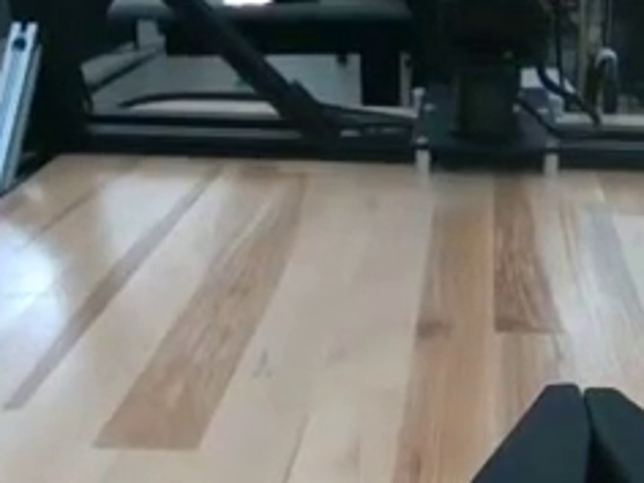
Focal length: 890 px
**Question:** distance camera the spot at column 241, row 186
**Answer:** 0.712 meters

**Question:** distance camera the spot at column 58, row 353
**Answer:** 0.487 meters

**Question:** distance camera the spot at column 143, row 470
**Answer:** 0.391 meters

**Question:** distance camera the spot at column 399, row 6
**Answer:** 1.105 meters

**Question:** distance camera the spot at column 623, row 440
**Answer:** 0.083 meters

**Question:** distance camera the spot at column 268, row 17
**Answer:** 1.100 meters

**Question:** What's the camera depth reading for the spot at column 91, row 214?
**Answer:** 0.666 meters

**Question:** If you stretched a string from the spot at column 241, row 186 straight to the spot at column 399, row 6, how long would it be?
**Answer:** 0.491 meters

